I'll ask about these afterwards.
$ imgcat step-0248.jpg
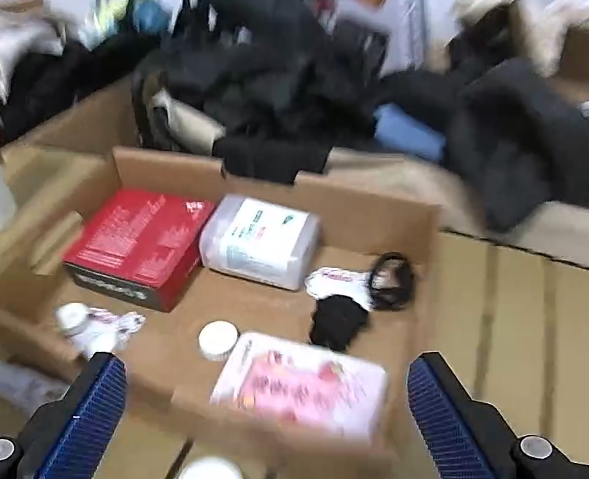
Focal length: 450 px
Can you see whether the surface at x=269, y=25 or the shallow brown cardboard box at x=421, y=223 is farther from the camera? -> surface at x=269, y=25
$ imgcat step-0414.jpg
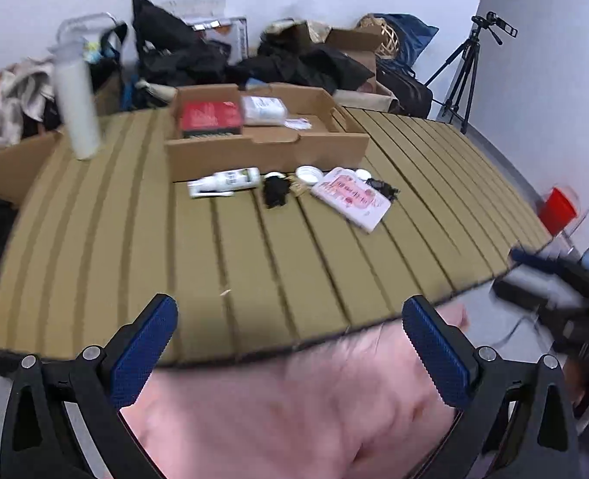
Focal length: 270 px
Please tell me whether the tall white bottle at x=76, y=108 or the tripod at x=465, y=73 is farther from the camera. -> tripod
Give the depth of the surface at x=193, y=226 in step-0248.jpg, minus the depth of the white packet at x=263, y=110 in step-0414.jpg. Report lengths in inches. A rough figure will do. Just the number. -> -3
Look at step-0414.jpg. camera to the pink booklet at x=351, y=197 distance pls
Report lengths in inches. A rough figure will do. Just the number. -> 15
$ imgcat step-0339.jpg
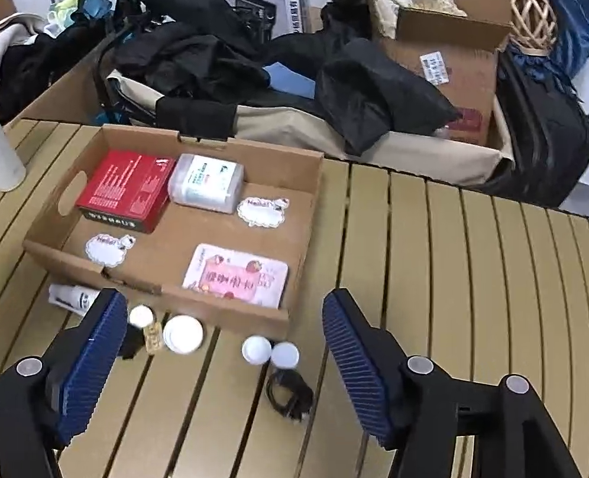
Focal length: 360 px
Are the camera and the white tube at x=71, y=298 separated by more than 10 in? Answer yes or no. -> yes
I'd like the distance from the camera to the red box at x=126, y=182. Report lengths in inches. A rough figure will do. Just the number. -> 17
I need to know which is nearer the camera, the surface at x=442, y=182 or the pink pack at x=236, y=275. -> pink pack at x=236, y=275
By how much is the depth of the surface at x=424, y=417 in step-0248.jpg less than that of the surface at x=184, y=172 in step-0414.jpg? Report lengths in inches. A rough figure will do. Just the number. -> 9
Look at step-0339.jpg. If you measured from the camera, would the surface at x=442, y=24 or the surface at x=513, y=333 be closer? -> surface at x=513, y=333
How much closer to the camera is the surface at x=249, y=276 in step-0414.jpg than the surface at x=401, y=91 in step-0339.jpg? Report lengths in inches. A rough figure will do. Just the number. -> 6
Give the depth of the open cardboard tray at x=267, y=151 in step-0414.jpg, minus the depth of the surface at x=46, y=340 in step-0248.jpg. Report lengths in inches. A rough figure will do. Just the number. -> 4
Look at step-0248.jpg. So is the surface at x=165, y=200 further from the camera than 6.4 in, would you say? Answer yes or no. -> yes
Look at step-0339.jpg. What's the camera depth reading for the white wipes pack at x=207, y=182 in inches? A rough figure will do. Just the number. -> 17
